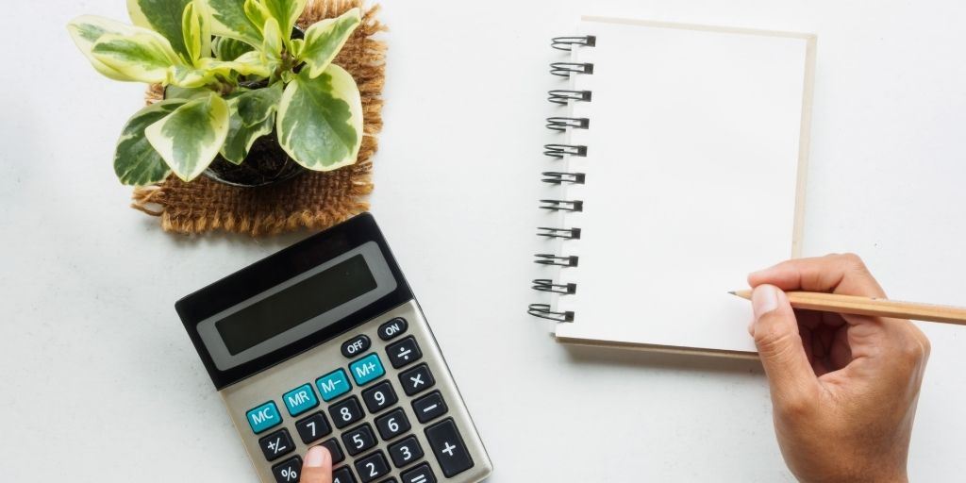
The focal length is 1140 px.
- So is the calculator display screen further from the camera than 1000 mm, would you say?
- No
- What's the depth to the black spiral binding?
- The estimated depth of the black spiral binding from the camera is 712 mm.
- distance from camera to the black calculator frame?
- Seen from the camera, the black calculator frame lies at a depth of 681 mm.
